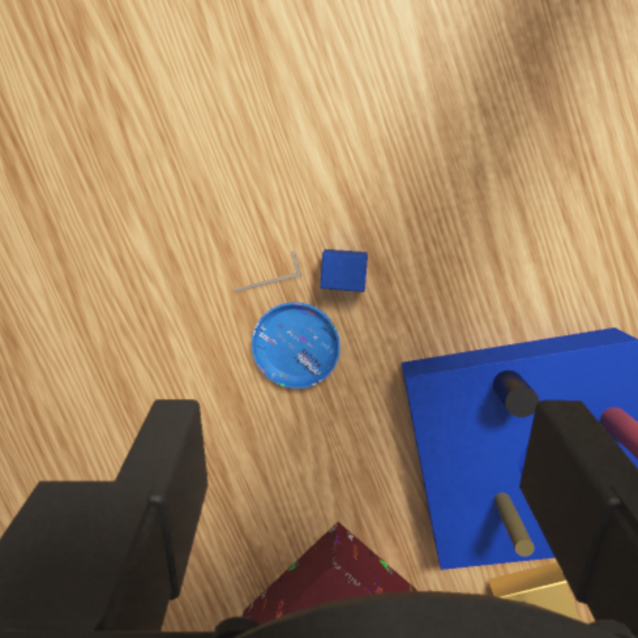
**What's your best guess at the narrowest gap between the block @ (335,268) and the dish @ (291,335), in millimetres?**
about 18 mm

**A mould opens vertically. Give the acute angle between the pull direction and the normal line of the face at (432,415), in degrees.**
about 0°

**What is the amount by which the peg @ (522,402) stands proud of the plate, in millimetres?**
about 30 mm

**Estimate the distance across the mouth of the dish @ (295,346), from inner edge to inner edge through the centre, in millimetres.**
about 63 mm

